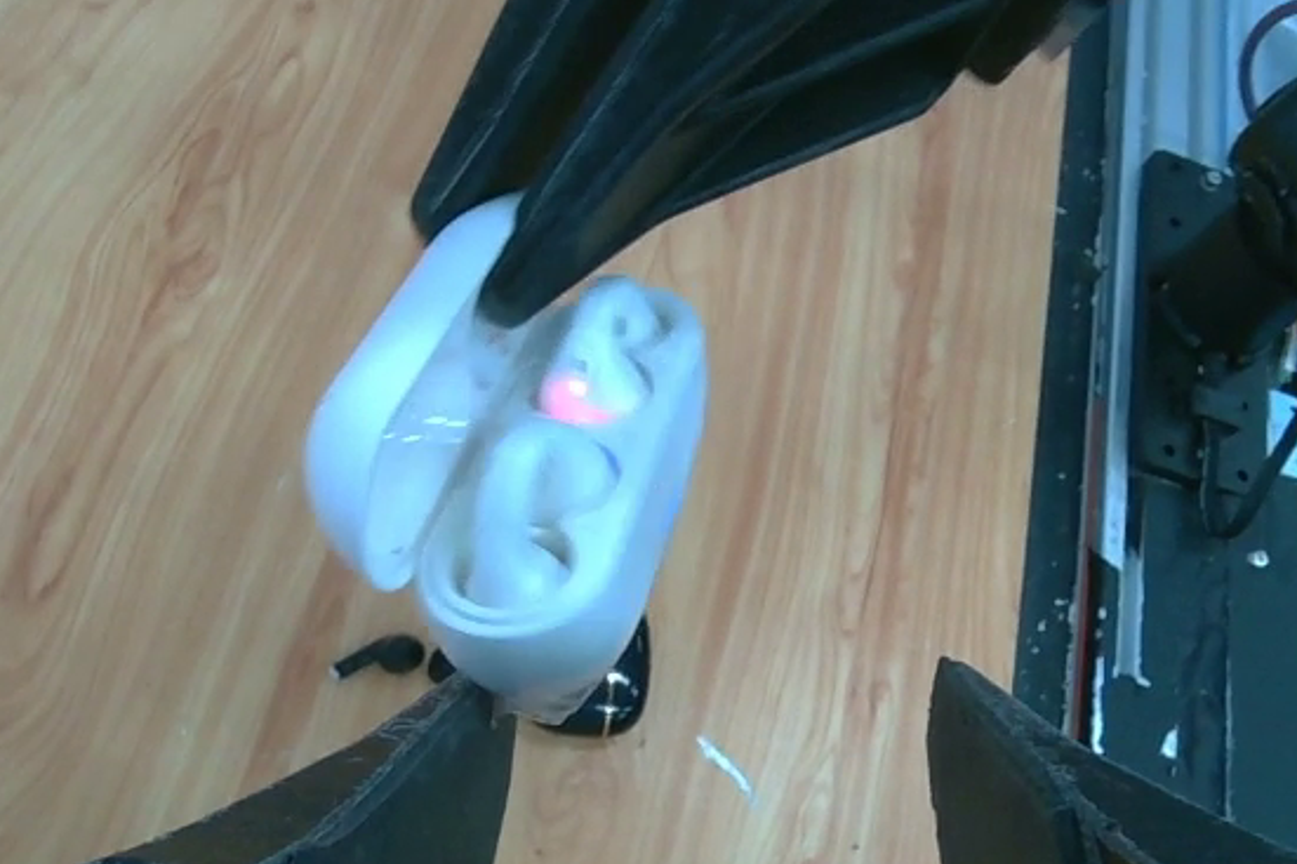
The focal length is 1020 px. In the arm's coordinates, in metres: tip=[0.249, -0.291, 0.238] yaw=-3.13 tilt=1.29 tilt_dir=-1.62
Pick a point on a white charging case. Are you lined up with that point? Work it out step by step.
White charging case: at (429, 399)
Going straight down, the gripper lands at: (583, 855)
Gap right in the image ~ -0.043 m
Gap up in the image ~ 0.021 m
Image right, in the arm's axes = (cos(yaw), sin(yaw)) = (cos(-3.13), sin(-3.13)) = (-1.000, -0.012)
Image up, in the arm's axes = (-sin(yaw), cos(yaw)) = (0.012, -1.000)
Move = gap right * image right + gap up * image up = -0.043 * (-1.000, -0.012) + 0.021 * (0.012, -1.000) = (0.043, -0.020) m
Goal = tip + move = (0.249, -0.291) + (0.043, -0.020) = (0.292, -0.311) m
Length of the move = sqrt(0.043**2 + (-0.020)**2) = 0.047 m
Lined up (within 0.02 m)? 0.047 >= 0.02, so no
